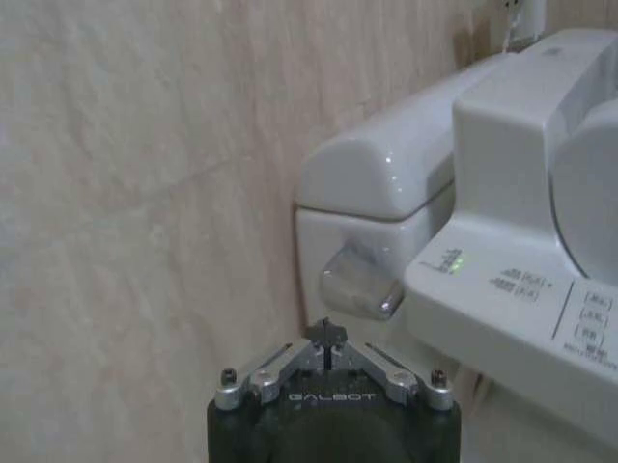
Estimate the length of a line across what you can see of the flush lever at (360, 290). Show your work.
True size ≈ 7.6 cm
Edges: (330, 260), (387, 317)
Size in the image = √((387 - 330)² + (317 - 260)²) = 81 px
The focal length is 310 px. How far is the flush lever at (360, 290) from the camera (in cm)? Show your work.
Distance from the camera = focal length × true size / size in the image = 310 × 7.6 / 81 = 29.1 cm
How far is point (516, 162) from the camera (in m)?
0.229
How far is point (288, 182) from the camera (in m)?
0.400
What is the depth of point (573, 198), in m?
0.212
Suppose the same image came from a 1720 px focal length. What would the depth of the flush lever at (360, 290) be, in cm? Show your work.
Distance from the camera = focal length × true size / size in the image = 1720 × 7.6 / 81 = 161.4 cm
